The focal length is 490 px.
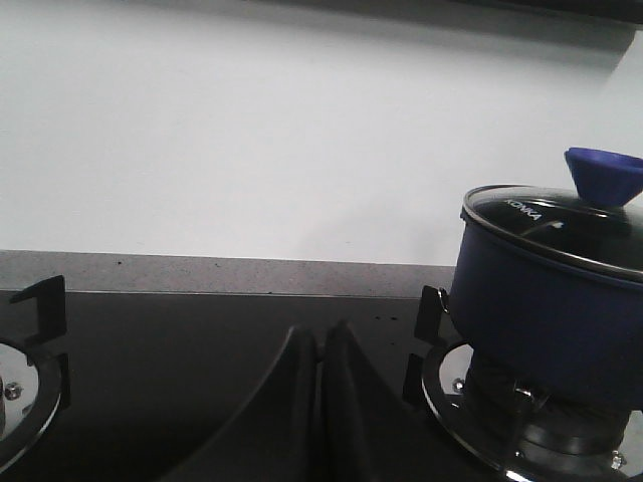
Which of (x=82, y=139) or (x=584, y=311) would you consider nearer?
(x=584, y=311)

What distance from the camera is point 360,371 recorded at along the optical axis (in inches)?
3.53

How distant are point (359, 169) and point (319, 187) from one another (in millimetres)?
49

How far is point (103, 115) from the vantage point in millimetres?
489

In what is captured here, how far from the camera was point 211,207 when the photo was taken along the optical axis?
21.48 inches

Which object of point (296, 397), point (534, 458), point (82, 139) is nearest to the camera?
point (296, 397)

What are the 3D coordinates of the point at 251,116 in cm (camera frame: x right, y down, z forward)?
(-7.4, -11.0, 52.1)

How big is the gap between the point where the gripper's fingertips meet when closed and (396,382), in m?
0.29

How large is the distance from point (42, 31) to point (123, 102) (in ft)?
0.29

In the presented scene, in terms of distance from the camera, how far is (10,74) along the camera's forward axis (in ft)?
1.51

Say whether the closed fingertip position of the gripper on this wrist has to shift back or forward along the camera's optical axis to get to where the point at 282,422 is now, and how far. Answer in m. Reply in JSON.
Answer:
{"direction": "back", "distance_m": 0.043}

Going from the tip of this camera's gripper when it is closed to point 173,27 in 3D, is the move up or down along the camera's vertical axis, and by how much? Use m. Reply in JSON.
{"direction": "up", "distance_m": 0.217}

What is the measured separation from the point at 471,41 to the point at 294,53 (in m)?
0.20

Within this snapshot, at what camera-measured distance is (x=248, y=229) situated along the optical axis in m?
0.56

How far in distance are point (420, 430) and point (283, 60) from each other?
48.0 centimetres

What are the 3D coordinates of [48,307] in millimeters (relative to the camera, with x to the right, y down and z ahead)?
(-194, 61, 355)

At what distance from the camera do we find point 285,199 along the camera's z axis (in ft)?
1.84

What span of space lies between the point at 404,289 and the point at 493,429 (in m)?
0.23

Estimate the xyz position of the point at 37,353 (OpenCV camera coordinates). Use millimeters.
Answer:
(-198, 93, 349)

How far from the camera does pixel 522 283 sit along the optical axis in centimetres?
28.7

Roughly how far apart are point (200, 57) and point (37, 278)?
262 millimetres

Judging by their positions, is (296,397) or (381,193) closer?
(296,397)

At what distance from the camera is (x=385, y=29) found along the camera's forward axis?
0.52 meters

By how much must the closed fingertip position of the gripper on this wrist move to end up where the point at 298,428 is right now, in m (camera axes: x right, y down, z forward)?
(-0.003, -0.003, -0.044)

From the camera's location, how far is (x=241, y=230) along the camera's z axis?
0.56 m

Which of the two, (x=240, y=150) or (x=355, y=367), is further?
(x=240, y=150)

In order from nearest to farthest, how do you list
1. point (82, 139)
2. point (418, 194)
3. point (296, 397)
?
point (296, 397), point (82, 139), point (418, 194)
